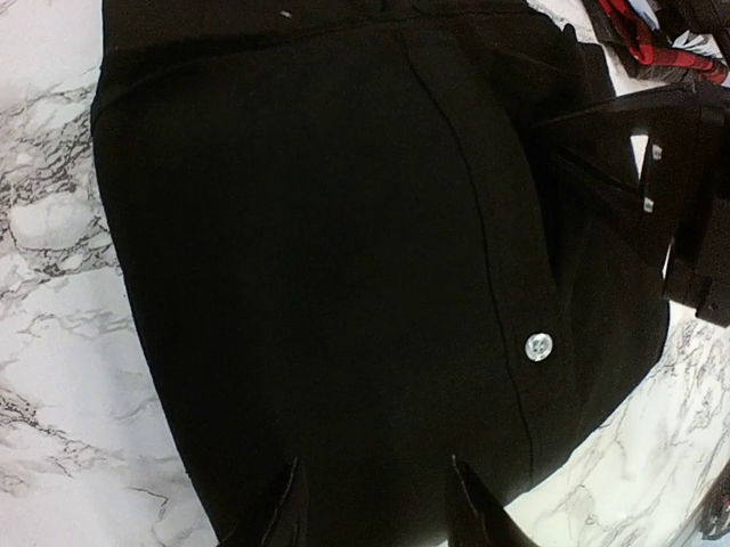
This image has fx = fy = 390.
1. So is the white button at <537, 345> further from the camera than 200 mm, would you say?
no
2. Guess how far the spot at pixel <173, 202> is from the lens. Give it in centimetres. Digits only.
11.2
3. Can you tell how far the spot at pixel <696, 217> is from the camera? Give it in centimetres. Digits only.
10.2
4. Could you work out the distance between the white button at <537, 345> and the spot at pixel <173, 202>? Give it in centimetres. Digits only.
14.7
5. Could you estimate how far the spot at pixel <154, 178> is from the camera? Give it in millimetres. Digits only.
108
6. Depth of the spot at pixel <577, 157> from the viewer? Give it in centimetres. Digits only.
14.5
